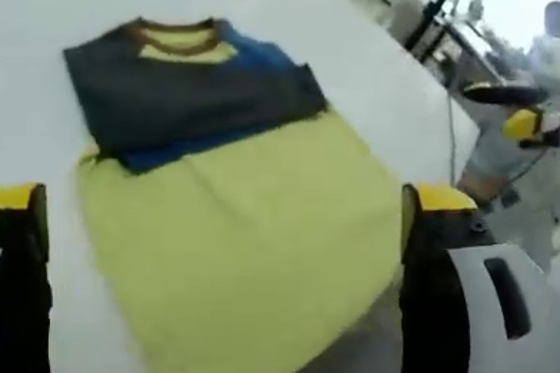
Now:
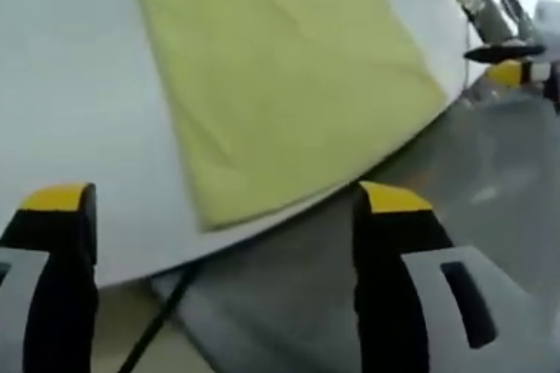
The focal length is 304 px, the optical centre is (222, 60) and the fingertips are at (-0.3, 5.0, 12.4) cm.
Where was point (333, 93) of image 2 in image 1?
[294, 284]
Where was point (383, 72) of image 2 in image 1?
[352, 233]
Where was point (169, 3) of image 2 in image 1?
[112, 242]
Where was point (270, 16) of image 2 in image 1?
[222, 223]
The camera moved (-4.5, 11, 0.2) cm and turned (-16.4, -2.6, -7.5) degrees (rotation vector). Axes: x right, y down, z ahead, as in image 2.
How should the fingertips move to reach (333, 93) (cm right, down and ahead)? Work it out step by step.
In image 1: (294, 284)
Lens distortion: too large to triangulate
Depth by eye ≈ 25.1 cm
Right of the camera ≈ 9.7 cm
Down from the camera ≈ 2.9 cm
From the fingertips = (right, down, depth) − fingertips = (9.7, 2.9, 25.1) − (-0.3, 5.0, 12.4) = (10.0, -2.1, 12.7) cm
Is that point where the fingertips would close? no
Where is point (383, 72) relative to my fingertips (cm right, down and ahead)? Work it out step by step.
In image 1: (352, 233)
Lens distortion: too large to triangulate
Depth by eye ≈ 30.3 cm
Right of the camera ≈ 17.8 cm
Down from the camera ≈ 1.3 cm
From the fingertips = (right, down, depth) − fingertips = (17.8, 1.3, 30.3) − (-0.3, 5.0, 12.4) = (18.1, -3.7, 17.9) cm
Is that point where the fingertips would close? no
